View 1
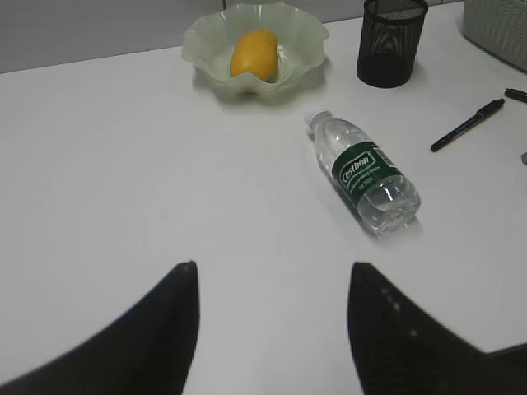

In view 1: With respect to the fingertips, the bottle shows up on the right side of the frame.
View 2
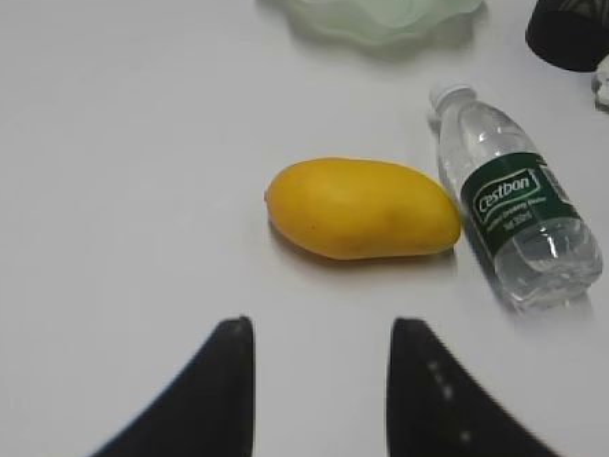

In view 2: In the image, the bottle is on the right.
